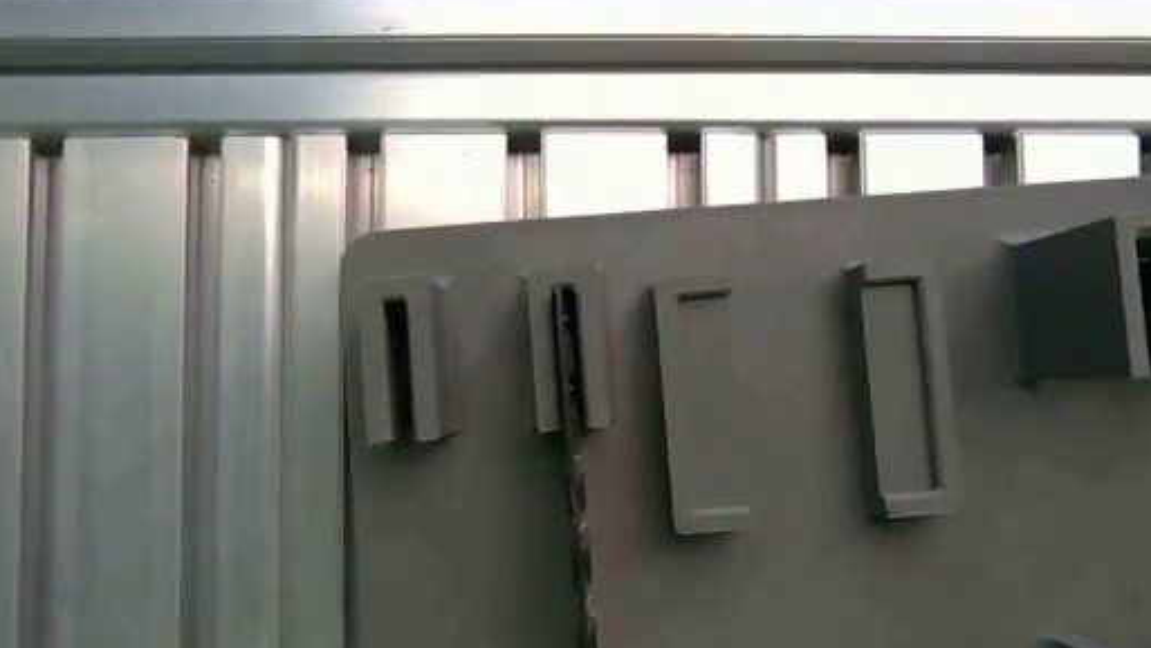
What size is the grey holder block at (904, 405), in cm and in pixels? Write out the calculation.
Physical size ≈ 5.6 cm
Opposite edges: (892, 266), (915, 517)
Size in the image = sqrt((915 - 892)^2 + (517 - 266)^2) = 252 px
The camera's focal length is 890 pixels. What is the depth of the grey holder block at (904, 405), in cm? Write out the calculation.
Distance = focal length * physical size / size in the image = 890 * 5.6 / 252 = 19.8 cm
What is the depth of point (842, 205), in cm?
21.3
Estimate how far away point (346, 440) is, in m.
0.215
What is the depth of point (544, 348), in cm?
18.8
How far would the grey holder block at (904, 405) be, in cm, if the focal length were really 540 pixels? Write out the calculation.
Distance = focal length * physical size / size in the image = 540 * 5.6 / 252 = 12.0 cm
